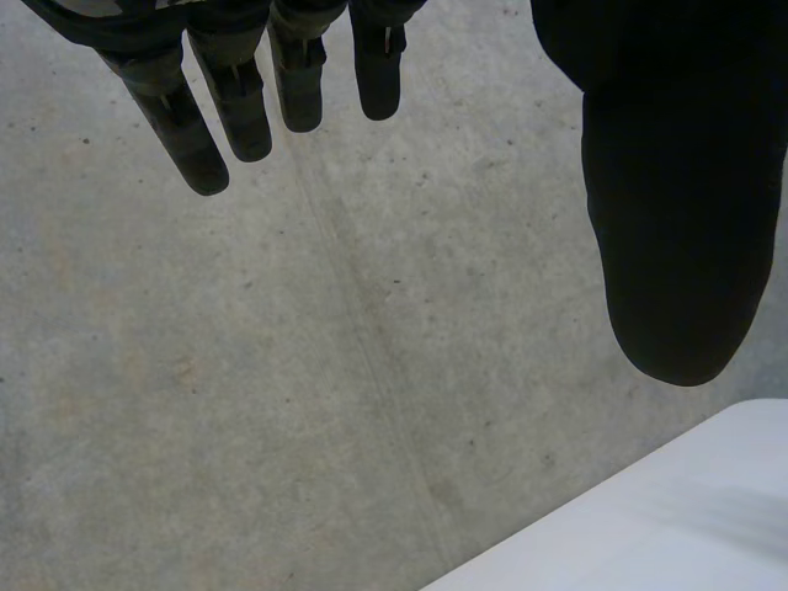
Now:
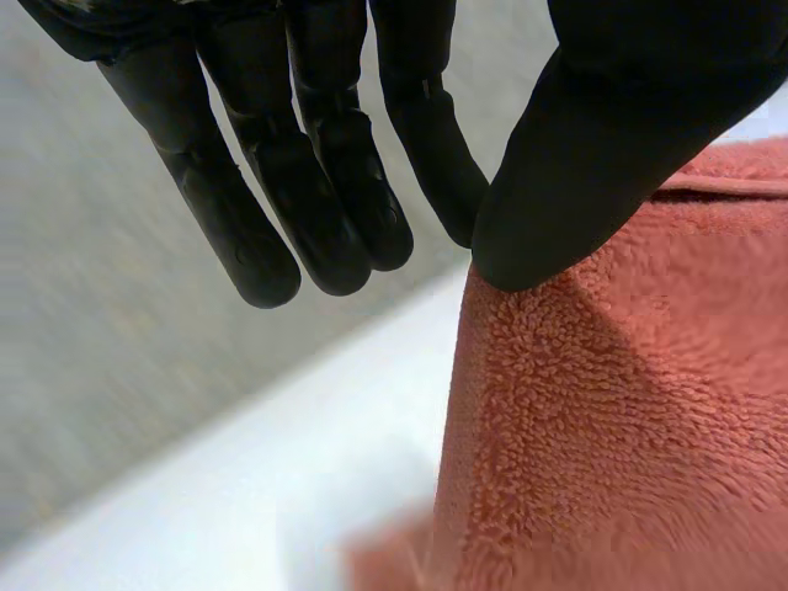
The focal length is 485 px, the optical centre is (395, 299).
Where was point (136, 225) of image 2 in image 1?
[228, 498]
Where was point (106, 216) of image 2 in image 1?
[208, 489]
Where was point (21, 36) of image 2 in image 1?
[184, 354]
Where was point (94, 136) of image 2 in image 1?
[214, 425]
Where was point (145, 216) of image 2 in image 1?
[237, 490]
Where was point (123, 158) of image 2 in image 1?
[231, 443]
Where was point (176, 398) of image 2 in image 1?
out of view
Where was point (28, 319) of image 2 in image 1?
[128, 574]
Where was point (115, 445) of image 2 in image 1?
out of view
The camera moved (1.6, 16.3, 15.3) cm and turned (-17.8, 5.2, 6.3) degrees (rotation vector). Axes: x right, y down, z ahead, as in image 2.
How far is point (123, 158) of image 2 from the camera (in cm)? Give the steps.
In image 1: (231, 443)
Lens distortion: small
With the camera's turn undone = (231, 443) rotated by (17.8, -5.2, -6.3) degrees = (198, 310)
Parallax in y = 310 - 158 = 152 px
Pixels from centre = 310 - 299 = 11 px
Depth = (focal length × move down - pixels from centre × move ahead) / parallax = (485 × 16.3 - 11 × 15.3) / 152 = (7905.5 - 168.3) / 152 = 7737.2 / 152 = 50.9 cm
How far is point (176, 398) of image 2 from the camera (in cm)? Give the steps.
In image 1: out of view, so can't triangulate
Estimated depth ≈ 54.0 cm
